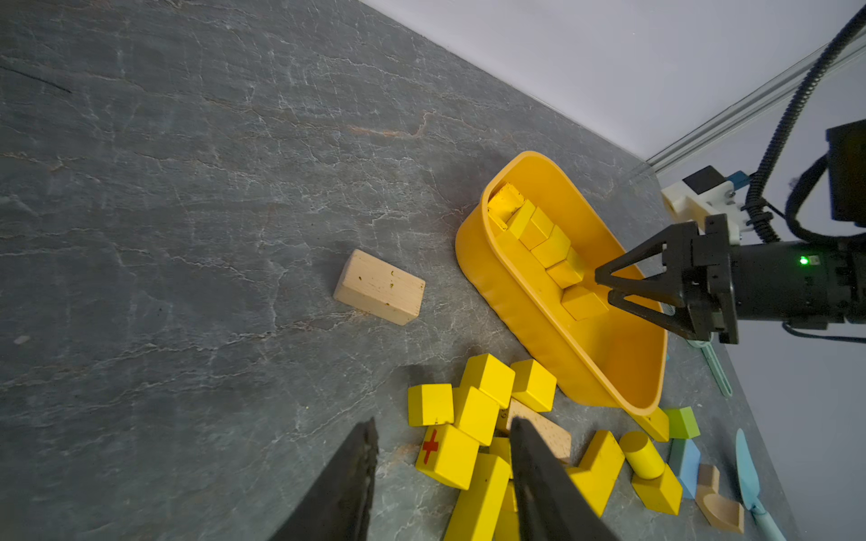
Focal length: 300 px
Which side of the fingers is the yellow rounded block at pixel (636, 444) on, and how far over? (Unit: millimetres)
204 mm to the right

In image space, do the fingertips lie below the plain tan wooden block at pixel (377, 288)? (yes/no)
yes

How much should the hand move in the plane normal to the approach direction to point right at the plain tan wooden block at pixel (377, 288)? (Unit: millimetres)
42 mm to the left, then 23 mm down

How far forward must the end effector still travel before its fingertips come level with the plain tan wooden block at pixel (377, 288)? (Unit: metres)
0.125 m

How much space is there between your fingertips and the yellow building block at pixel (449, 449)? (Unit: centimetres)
12.6 cm

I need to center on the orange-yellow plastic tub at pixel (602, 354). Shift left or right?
right

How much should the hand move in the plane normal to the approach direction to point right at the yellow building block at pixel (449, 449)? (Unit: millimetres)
8 mm to the right, then 106 mm down

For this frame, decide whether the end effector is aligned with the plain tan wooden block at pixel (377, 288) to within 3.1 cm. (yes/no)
no

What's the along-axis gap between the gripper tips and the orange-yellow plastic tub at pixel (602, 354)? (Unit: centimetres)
21.5 cm

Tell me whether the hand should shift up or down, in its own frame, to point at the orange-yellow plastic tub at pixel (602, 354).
down

